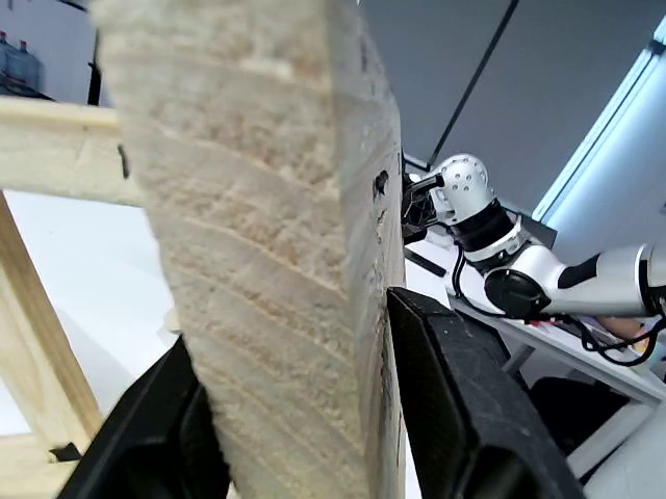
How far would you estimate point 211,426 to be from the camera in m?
0.059

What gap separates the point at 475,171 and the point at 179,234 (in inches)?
14.60

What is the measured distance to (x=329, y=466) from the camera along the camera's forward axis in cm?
6.0

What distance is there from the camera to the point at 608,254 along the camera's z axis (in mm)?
344

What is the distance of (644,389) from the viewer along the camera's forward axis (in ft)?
2.531

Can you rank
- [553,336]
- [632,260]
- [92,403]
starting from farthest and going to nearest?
[553,336], [632,260], [92,403]

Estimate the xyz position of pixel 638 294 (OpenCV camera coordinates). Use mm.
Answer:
(303, 22, 312)

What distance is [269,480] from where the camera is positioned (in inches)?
2.46

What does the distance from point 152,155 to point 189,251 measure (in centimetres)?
1.6

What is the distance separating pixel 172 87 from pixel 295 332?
0.139 ft

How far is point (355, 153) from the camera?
2.32 inches

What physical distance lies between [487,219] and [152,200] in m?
0.394

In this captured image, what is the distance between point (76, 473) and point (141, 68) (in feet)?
0.202

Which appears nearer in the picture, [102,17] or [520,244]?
[102,17]

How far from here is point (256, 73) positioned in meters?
0.046

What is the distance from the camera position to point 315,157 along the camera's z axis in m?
0.048

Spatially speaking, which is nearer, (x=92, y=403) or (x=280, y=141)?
(x=280, y=141)

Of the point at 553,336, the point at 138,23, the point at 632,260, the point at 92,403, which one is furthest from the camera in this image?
the point at 553,336

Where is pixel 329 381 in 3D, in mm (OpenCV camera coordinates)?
(-1, 20, 56)

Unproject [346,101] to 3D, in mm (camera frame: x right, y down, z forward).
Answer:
(2, -29, 53)

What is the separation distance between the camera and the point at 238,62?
45 mm

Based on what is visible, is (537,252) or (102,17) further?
(537,252)

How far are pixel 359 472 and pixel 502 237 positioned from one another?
0.390 metres
